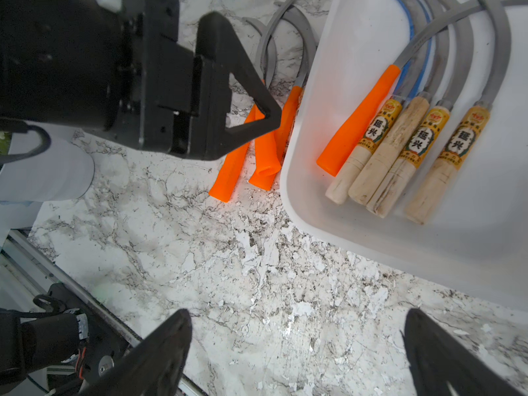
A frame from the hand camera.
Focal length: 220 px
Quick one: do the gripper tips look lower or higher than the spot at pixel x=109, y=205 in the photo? Lower.
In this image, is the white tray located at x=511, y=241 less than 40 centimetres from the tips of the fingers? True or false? True.
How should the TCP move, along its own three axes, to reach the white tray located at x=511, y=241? Right 21.0 centimetres, down 4.3 centimetres and forward 11.2 centimetres.
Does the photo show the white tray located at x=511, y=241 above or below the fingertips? Above.
